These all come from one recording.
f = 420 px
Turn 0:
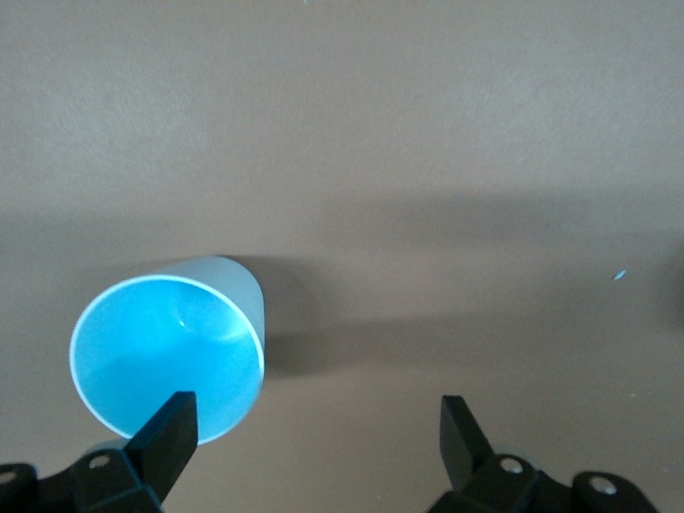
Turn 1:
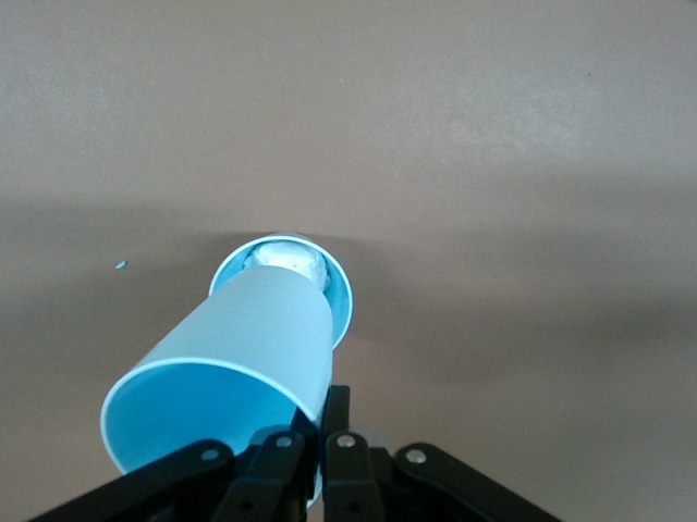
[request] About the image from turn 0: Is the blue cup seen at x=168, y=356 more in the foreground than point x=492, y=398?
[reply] Yes
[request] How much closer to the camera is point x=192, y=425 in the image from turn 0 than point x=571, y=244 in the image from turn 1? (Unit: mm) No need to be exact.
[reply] 175 mm
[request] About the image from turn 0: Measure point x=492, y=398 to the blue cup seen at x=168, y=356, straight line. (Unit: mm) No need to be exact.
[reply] 202 mm
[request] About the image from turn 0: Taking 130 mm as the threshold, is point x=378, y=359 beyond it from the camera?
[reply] Yes
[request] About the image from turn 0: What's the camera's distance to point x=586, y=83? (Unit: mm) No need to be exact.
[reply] 230 mm
